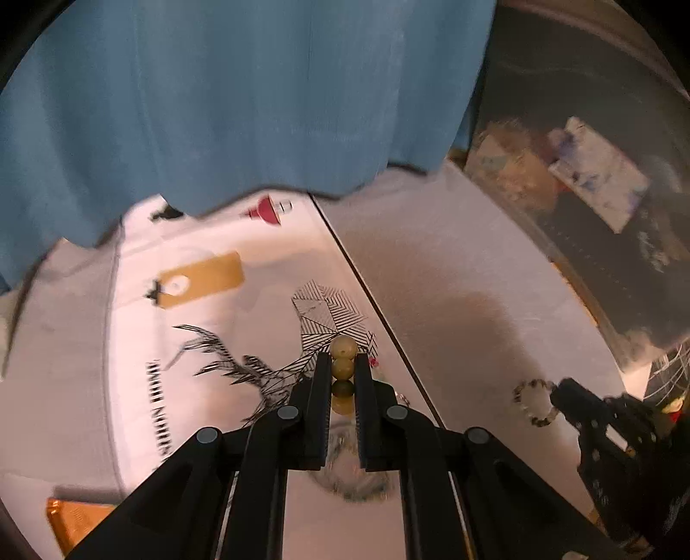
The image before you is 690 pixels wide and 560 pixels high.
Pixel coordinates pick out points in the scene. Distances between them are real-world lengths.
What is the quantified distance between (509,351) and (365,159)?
1.034 ft

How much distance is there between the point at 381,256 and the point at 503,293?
0.18 m

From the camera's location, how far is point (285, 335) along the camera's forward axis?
0.26m

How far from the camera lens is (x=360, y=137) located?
30.3 centimetres

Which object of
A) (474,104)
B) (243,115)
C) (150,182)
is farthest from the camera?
(474,104)

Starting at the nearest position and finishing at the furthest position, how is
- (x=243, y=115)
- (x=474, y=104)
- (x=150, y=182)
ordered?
(x=243, y=115) → (x=150, y=182) → (x=474, y=104)

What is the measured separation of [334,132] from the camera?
0.29 metres

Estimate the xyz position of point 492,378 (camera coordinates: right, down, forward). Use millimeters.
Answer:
(163, 94, 246)

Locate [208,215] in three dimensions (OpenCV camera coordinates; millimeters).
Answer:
(-202, -117, 353)

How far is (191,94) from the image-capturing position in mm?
193

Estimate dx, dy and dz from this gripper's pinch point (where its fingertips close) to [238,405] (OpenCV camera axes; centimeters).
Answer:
(-9.4, 6.7, 8.1)

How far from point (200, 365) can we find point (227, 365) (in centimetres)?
2.9

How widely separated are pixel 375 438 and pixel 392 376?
0.19m

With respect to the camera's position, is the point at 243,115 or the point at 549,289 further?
the point at 549,289

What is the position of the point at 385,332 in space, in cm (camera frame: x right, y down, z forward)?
(4.4, 4.1, 27.1)

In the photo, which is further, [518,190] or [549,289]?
[518,190]

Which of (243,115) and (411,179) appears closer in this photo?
(243,115)

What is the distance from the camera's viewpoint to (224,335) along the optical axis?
25.0 cm

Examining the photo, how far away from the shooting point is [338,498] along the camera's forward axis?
17.2cm

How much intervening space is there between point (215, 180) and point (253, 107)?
0.11 meters

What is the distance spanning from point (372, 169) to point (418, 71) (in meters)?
0.18

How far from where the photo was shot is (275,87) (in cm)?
23.6

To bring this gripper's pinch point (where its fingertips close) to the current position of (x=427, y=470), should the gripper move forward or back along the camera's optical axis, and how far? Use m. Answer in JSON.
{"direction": "back", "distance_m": 0.082}

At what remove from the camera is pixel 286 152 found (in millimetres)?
312

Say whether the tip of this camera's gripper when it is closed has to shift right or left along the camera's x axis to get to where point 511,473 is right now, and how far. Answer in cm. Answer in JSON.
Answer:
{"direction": "right", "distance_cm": 4.1}

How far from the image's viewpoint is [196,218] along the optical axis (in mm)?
348

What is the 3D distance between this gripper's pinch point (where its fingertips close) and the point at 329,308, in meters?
0.15
